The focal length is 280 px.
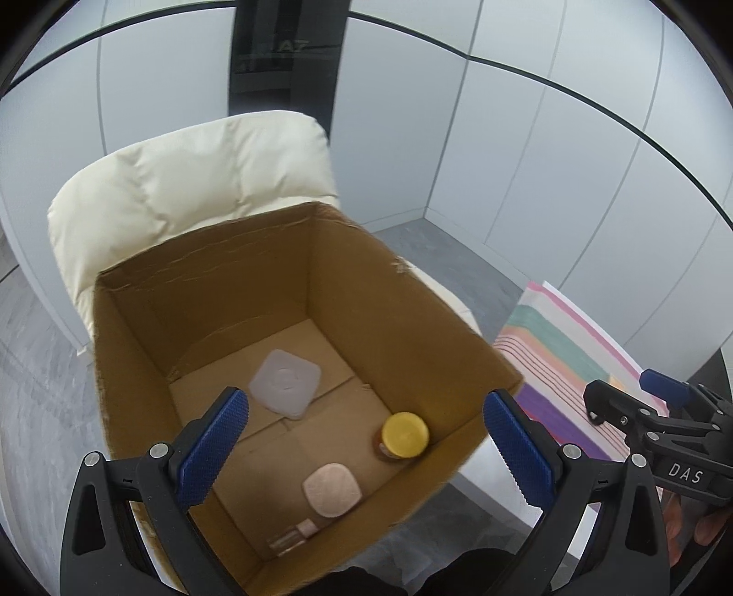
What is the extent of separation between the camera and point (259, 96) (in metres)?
1.86

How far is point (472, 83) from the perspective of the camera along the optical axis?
981mm

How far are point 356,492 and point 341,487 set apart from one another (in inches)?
0.76

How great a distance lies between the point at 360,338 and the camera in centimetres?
36.7

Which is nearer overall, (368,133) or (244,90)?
(368,133)

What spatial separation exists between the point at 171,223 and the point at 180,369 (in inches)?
9.01

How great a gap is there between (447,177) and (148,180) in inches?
57.54

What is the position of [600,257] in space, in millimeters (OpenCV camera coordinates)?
(1060, -236, 915)

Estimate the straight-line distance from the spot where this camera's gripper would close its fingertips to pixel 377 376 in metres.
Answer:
0.25

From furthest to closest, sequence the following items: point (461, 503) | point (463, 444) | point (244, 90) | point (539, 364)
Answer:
1. point (244, 90)
2. point (461, 503)
3. point (539, 364)
4. point (463, 444)

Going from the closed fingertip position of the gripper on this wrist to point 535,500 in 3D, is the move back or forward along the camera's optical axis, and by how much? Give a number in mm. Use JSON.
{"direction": "back", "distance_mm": 73}

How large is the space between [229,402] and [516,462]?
0.10m

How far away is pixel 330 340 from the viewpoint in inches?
17.34

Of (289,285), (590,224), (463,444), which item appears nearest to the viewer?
(463,444)

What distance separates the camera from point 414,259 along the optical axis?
135.3 cm

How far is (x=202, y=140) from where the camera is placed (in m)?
0.34

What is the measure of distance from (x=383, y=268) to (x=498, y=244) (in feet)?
4.28

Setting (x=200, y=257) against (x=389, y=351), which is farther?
(x=389, y=351)

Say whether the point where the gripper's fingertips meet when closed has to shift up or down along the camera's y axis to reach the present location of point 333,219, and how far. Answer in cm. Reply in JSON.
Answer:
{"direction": "up", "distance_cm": 13.8}

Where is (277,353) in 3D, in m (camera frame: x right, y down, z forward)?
(-0.122, 0.062, 0.381)

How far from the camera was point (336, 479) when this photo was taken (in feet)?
0.96

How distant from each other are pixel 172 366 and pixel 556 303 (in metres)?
0.78

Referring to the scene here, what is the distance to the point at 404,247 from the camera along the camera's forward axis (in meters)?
1.41

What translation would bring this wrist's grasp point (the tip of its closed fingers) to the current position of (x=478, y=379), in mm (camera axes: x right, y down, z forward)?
(103, 28, 104)

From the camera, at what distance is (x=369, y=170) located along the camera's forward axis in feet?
3.69

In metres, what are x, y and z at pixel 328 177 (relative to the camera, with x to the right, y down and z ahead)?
(-0.065, -0.242, 0.471)

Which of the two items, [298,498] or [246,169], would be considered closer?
[298,498]
